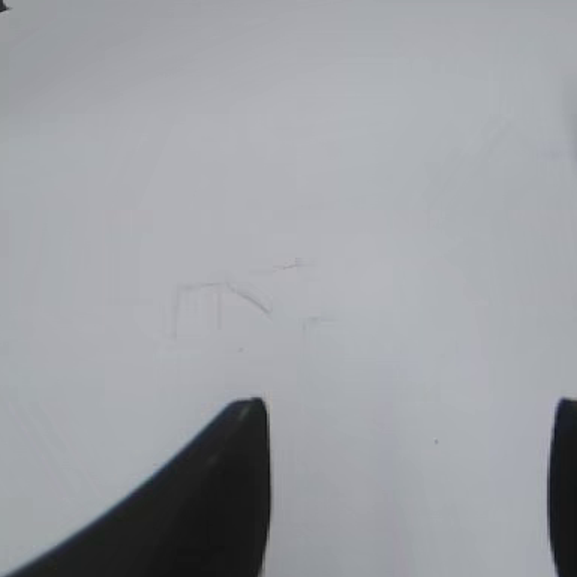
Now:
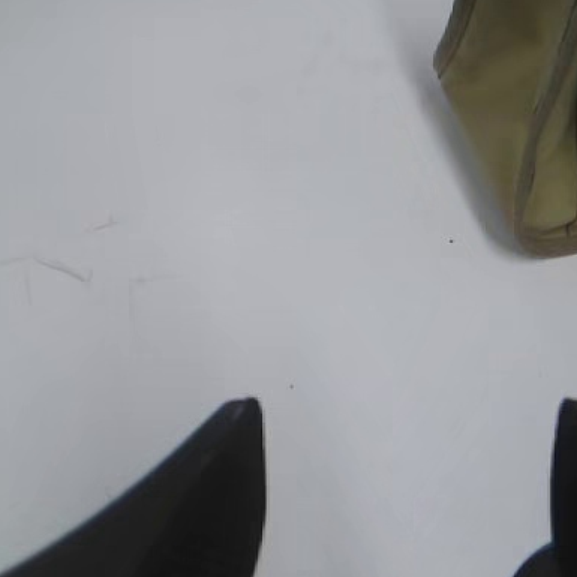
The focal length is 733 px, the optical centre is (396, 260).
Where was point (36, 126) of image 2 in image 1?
[248, 176]
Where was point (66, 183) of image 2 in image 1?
[265, 227]
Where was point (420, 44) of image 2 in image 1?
out of view
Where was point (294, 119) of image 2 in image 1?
[471, 196]
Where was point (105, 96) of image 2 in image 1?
[308, 157]
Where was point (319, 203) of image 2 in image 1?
[484, 275]
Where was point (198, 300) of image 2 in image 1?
[361, 347]
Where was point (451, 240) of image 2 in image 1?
out of view
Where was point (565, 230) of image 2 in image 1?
out of view
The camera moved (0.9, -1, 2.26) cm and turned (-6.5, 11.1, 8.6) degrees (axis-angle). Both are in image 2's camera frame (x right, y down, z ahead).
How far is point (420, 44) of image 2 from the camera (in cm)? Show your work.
Same point in image 1: out of view, so can't triangulate
Estimated depth ~ 52.4 cm
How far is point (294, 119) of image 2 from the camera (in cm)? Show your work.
Same point in image 1: (471, 196)
Lens distortion: small
With the camera's turn undone = (471, 196) rotated by (6.5, -11.1, -8.6) degrees = (312, 111)
Parallax in x = 312 - 294 = 18 px
Pixels from centre = 312 - 396 = -84 px
Depth = (focal length * move right - pixels from centre * move ahead) / parallax = (733 * 0.9 - (-84) * 2.26) / 18 = (659.7 - (-189.84)) / 18 = 849.54 / 18 = 47.2 cm
